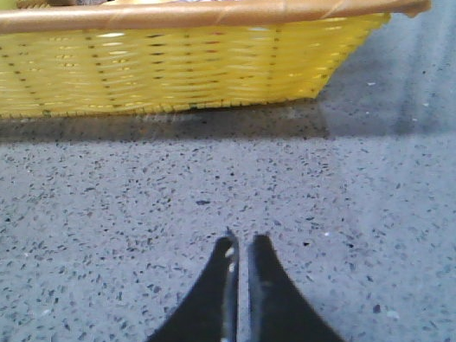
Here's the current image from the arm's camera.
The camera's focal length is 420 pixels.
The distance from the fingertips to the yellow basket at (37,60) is 14.1 cm.
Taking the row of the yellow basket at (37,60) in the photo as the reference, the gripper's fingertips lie below it.
